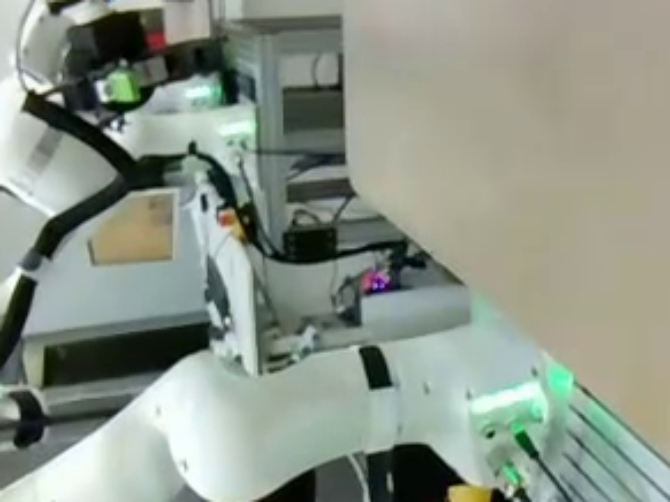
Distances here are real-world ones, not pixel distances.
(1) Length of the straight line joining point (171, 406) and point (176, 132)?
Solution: Approx. 151.2 cm.
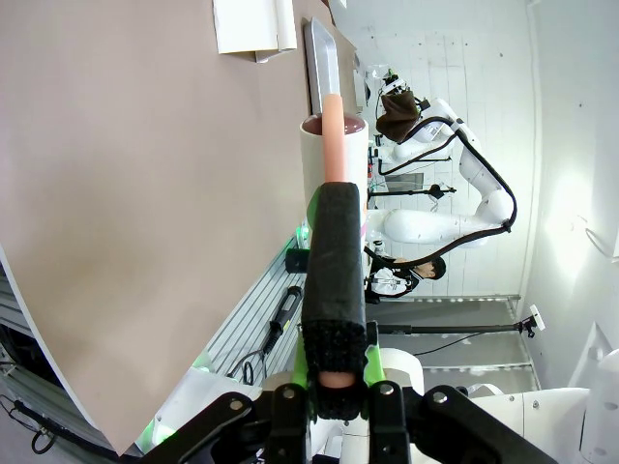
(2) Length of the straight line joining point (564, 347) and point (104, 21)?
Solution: Approx. 361.6 cm.
